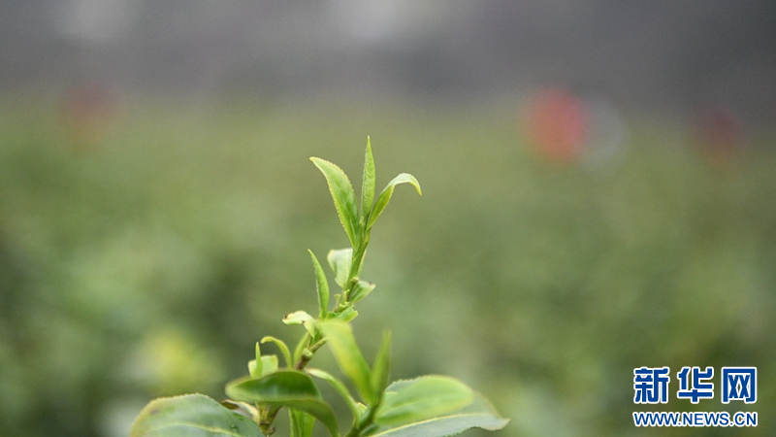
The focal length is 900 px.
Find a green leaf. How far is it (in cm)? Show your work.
Pixel: (422, 399)
Edges: (377, 410), (470, 388)
Size in pixels = sqrt((470 - 377)^2 + (410 - 388)^2) = 96 px
True size ≈ 2.8 cm
Distance from the camera = focal length * true size / size in pixels = 900 * 2.8 / 96 = 26.2 cm
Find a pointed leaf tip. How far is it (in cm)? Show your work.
Pixel: (341, 197)
Edges: (324, 159), (357, 245)
Size in pixels = sqrt((357 - 324)^2 + (245 - 159)^2) = 92 px
True size ≈ 2.9 cm
Distance from the camera = focal length * true size / size in pixels = 900 * 2.9 / 92 = 28.4 cm
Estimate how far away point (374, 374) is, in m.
0.251
